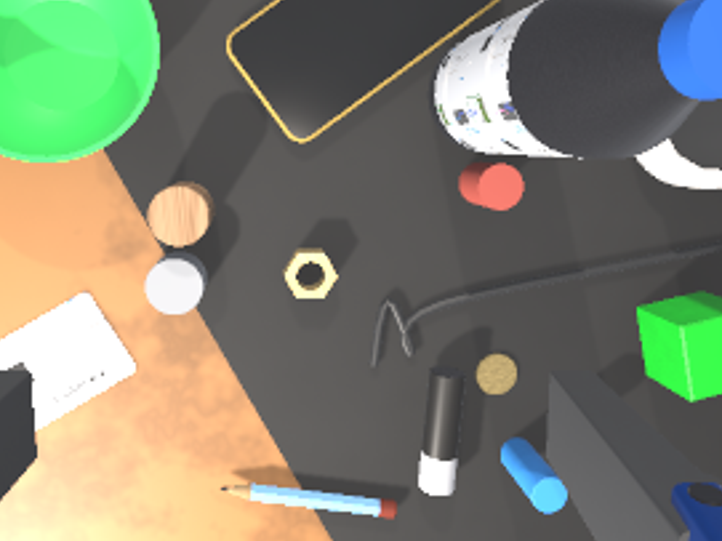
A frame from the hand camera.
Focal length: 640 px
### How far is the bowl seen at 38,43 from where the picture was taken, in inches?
About 12.6 inches.

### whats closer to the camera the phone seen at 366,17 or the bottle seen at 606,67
The bottle, it seems.

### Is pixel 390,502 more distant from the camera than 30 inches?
no

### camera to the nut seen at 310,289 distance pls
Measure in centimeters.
It's 36.4 centimeters away.

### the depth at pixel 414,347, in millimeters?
That's 386 millimeters.

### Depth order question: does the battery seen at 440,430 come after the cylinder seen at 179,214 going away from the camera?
yes

